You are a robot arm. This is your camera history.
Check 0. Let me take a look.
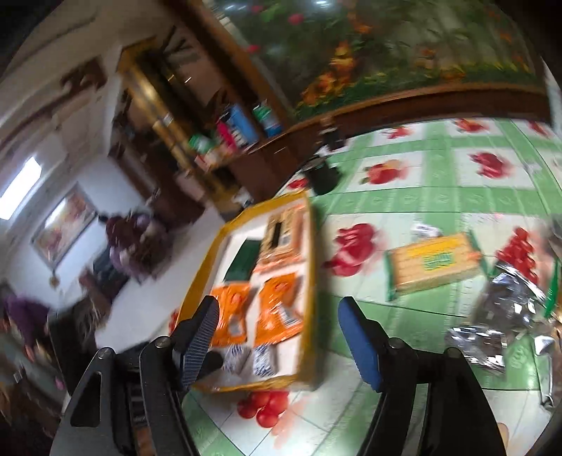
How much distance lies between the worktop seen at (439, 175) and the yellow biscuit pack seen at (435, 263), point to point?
Approx. 0.19 metres

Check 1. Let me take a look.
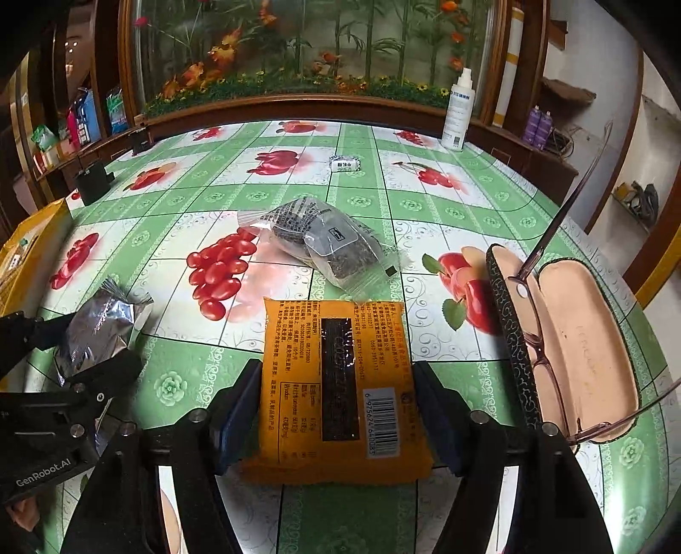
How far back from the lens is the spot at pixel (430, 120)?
Approx. 0.95 metres

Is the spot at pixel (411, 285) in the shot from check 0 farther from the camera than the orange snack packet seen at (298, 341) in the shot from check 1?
Yep

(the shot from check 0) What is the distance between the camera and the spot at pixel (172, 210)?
Approx. 3.67 metres

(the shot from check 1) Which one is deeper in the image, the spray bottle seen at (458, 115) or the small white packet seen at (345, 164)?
The spray bottle

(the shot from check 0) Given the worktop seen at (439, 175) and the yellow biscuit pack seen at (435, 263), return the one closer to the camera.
The yellow biscuit pack

